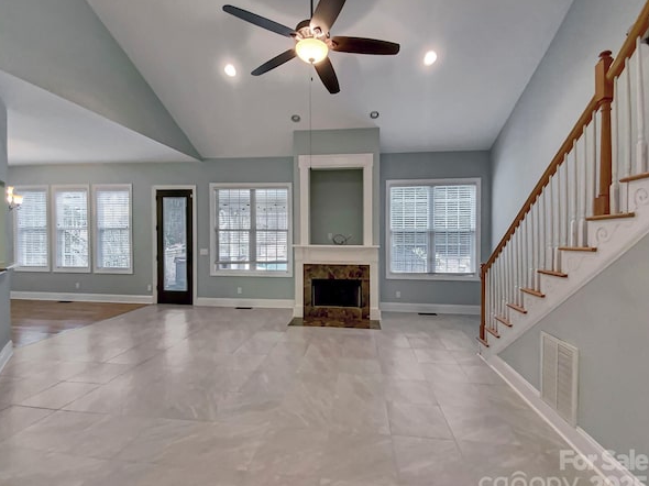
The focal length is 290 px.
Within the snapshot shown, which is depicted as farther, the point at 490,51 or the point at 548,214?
the point at 490,51

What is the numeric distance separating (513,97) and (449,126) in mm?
949

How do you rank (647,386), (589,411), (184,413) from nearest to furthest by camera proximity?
(647,386) < (589,411) < (184,413)

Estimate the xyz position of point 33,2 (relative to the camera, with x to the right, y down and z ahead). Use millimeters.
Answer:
(-3007, -2475, 3057)

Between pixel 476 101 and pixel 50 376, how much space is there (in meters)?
6.46

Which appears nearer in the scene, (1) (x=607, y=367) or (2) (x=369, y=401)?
(1) (x=607, y=367)

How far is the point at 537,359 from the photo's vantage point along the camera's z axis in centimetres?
246

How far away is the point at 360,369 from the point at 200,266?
4360mm

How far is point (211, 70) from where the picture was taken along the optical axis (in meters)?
4.39

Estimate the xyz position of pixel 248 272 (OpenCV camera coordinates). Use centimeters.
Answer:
(-160, 62, 607)

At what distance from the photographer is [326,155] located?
519 cm

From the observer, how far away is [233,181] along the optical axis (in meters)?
6.14

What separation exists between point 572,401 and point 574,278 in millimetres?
831

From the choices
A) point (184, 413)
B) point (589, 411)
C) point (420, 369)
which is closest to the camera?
point (589, 411)

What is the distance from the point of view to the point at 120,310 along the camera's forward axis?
218 inches

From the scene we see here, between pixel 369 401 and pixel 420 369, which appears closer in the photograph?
pixel 369 401

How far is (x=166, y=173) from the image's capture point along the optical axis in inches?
246

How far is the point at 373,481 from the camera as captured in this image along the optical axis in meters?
1.63

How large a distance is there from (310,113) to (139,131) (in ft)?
8.79

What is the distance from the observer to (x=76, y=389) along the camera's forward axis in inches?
103

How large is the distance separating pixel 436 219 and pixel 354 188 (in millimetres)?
1695

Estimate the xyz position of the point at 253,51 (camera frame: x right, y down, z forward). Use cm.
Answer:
(-97, -261, 405)

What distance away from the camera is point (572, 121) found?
3.31 metres
